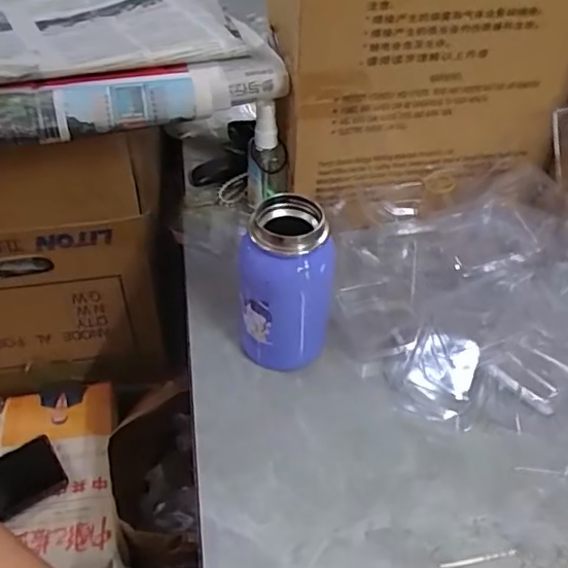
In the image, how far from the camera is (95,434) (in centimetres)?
76.2

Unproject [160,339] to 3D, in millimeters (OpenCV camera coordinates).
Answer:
(-168, 74, 799)

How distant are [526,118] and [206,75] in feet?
1.044

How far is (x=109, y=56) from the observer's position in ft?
1.672

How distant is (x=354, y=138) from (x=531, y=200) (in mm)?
191

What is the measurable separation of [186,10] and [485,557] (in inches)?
22.35

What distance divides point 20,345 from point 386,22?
1.978 ft

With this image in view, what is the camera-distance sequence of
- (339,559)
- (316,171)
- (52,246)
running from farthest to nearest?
(52,246) → (316,171) → (339,559)

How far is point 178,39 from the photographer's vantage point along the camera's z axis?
548 mm

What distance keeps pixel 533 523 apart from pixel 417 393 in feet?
0.413

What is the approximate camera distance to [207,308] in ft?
1.850

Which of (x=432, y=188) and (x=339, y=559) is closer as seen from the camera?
(x=339, y=559)

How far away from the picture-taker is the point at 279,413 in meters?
0.486

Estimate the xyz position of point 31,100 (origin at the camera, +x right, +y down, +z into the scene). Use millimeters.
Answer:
(-205, -149, 481)

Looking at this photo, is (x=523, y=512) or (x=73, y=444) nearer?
(x=523, y=512)

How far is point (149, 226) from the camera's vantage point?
676 millimetres

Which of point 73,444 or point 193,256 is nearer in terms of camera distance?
point 193,256

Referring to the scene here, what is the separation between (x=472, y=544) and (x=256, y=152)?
1.300 ft

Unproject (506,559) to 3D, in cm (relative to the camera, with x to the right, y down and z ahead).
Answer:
(15.2, 18.8, 40.3)

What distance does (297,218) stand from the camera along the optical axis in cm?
45.2

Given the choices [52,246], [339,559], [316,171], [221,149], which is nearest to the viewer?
[339,559]

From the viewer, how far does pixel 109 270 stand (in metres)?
0.717

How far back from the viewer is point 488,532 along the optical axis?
415mm
